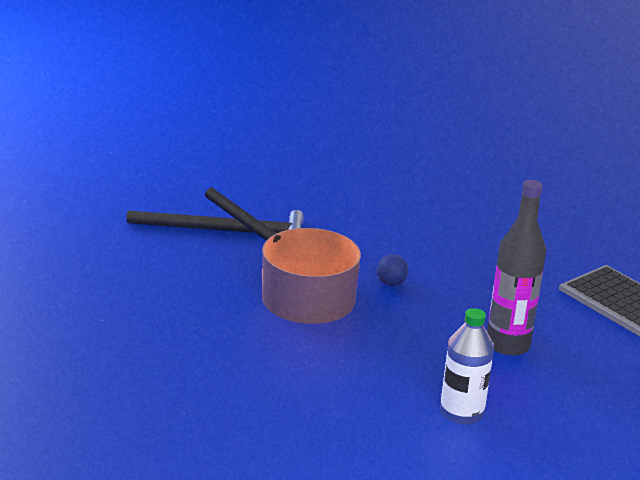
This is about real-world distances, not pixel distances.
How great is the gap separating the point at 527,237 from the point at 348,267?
368 mm

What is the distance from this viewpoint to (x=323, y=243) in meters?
2.332

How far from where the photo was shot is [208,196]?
2.366 metres

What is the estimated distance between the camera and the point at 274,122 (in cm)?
295.0

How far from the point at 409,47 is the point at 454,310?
4.254 ft

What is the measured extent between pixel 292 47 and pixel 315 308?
1316 millimetres

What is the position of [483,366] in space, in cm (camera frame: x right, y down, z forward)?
(24.5, 19.0, 195.5)

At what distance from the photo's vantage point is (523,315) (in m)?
2.140

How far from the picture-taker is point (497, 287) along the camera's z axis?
84.23 inches

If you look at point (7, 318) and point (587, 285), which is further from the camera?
point (587, 285)

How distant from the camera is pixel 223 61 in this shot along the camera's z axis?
325.7 centimetres

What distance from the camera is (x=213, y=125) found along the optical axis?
9.566 feet

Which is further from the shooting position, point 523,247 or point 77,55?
point 77,55

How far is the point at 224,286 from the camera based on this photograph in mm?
2314

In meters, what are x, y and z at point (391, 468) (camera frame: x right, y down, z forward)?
(0.104, 0.333, 1.898)

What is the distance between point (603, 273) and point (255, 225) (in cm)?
65.0
